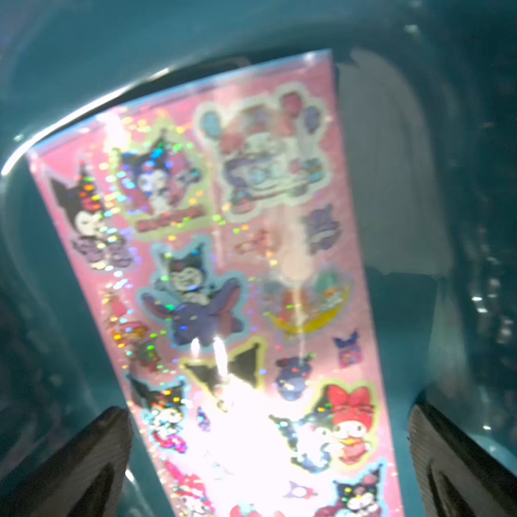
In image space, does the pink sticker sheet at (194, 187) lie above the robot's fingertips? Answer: Yes.
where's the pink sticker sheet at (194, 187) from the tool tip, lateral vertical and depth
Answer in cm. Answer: Looks like 1.9 centimetres to the left, 6.9 centimetres up and 1.4 centimetres forward.
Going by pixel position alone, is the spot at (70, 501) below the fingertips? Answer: Yes.
